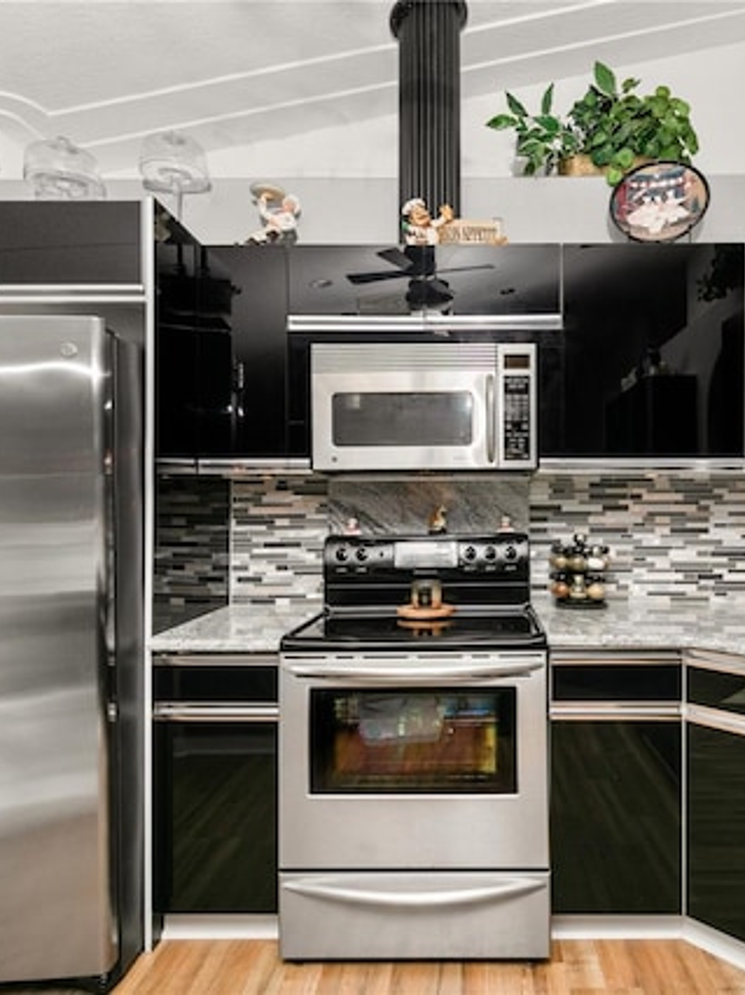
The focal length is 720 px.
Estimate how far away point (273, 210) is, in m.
2.546
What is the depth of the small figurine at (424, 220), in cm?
243.4
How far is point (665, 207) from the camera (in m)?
2.461
